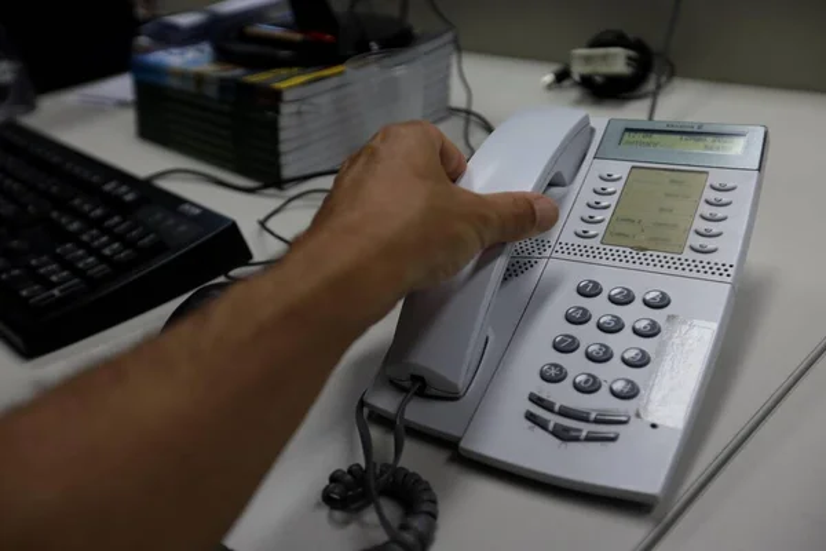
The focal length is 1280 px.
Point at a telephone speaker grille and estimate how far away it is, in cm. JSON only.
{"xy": [646, 261], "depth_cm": 70.9}
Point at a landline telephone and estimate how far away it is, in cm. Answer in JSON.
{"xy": [585, 303], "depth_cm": 69.4}
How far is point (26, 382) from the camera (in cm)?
74.7
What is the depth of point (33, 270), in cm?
80.0
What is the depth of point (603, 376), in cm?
65.6
